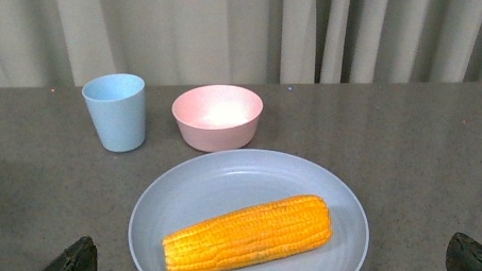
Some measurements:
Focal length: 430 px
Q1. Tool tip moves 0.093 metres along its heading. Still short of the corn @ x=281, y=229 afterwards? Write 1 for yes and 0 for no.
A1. 1

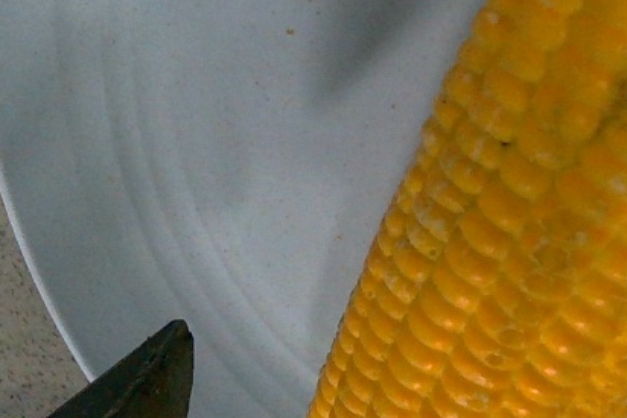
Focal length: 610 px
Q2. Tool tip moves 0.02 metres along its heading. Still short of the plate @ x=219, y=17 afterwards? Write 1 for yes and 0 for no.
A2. 1

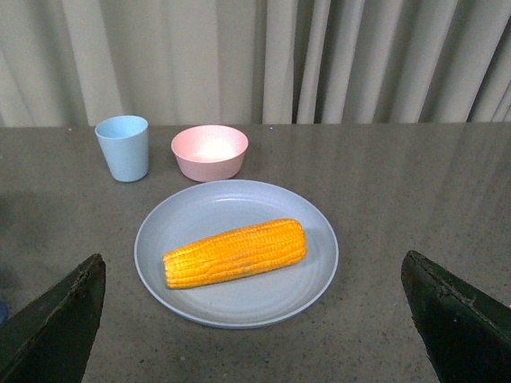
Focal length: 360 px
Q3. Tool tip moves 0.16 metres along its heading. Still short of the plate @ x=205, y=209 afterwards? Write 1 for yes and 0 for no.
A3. 1

